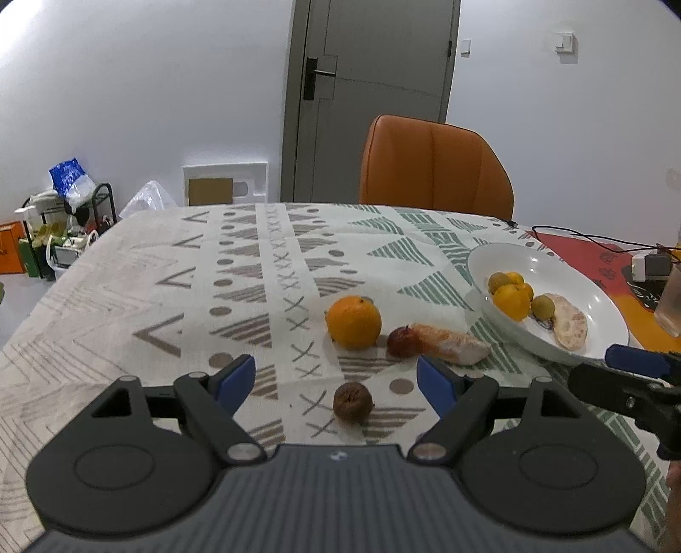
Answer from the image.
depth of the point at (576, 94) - 69.6 cm
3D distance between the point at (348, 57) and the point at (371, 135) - 102.1 cm
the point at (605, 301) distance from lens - 27.8 cm
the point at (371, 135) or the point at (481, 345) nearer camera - The point at (481, 345)
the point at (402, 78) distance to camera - 140.8 cm
